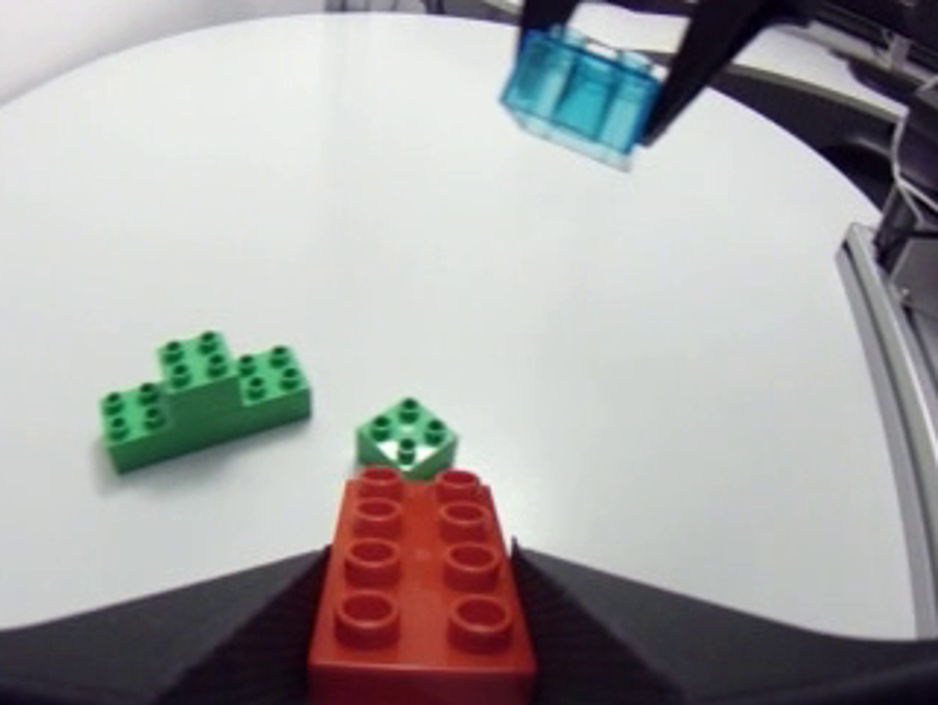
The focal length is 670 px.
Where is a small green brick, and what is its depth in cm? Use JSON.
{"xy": [404, 440], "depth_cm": 27.2}
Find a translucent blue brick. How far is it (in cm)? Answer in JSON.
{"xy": [580, 89], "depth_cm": 13.2}
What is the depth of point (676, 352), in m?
0.36
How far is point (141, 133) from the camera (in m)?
0.54
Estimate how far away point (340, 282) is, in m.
0.39
